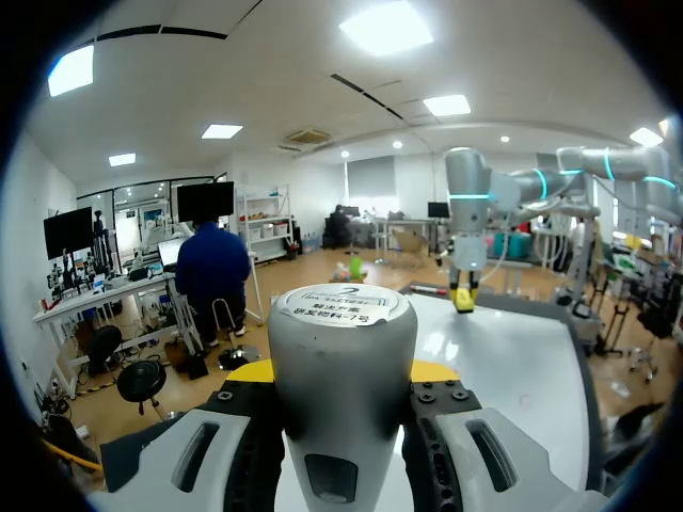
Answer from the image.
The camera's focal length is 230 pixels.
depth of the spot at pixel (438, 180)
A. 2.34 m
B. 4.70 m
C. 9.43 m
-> B. 4.70 m
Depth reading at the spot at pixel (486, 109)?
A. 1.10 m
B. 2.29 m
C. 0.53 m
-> B. 2.29 m
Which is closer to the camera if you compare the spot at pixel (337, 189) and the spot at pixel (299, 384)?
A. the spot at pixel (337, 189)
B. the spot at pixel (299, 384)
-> B. the spot at pixel (299, 384)
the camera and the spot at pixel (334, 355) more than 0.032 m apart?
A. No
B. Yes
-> B. Yes
